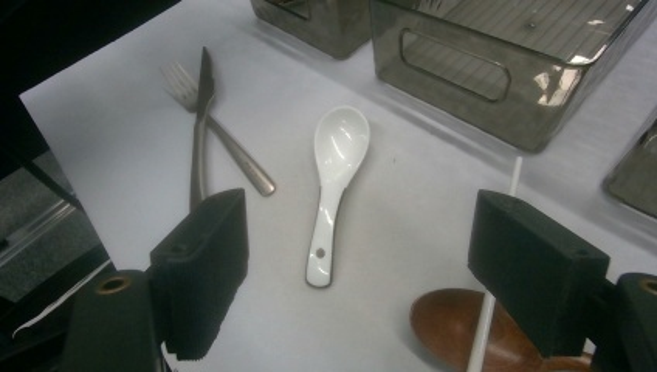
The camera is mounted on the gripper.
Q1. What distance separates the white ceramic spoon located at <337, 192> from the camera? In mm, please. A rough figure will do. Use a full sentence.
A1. The estimated depth of the white ceramic spoon located at <337, 192> from the camera is 233 mm.

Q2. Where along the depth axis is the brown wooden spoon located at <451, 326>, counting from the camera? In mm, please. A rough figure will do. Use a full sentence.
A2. Relative to the camera, the brown wooden spoon located at <451, 326> sits at a depth of 172 mm.

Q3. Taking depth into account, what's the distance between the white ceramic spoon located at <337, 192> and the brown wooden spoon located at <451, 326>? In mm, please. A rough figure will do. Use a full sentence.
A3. The real-world distance between the white ceramic spoon located at <337, 192> and the brown wooden spoon located at <451, 326> is approximately 107 mm.

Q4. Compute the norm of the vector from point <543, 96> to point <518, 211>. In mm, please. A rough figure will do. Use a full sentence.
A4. In the real scene, point <543, 96> and point <518, 211> are separated by 147 mm, point to point.

